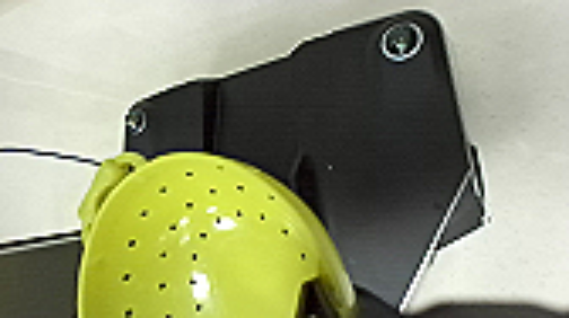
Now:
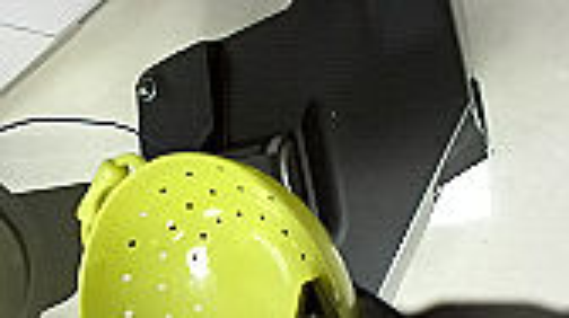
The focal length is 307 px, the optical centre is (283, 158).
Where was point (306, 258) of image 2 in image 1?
moved
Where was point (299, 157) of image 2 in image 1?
hidden
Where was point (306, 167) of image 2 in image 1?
hidden
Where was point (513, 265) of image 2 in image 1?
out of view
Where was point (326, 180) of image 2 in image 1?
hidden
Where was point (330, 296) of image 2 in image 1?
on the gripper
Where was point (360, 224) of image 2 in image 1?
hidden
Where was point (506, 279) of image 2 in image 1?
out of view
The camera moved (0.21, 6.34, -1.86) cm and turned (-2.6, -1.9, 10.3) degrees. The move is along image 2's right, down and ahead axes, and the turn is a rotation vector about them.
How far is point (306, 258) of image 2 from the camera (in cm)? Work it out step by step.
In image 1: it moved, so can't triangulate
Estimated depth ≈ 15.1 cm
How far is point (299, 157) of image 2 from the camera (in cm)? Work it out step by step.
In image 1: hidden, so can't triangulate
Estimated depth ≈ 43.4 cm
